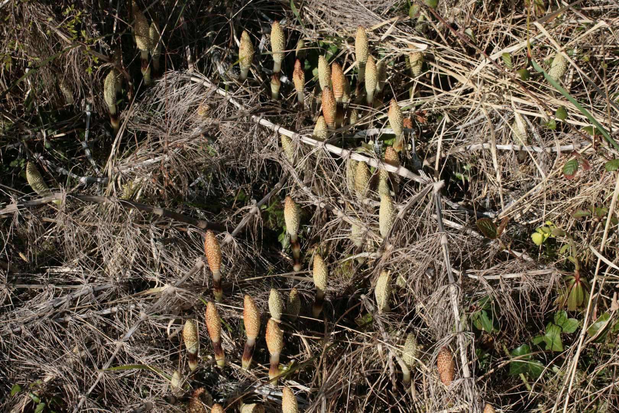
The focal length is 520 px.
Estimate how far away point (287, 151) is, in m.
2.312
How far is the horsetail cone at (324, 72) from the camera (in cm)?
228.3
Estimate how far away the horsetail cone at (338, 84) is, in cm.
222.5
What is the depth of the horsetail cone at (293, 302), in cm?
199.3
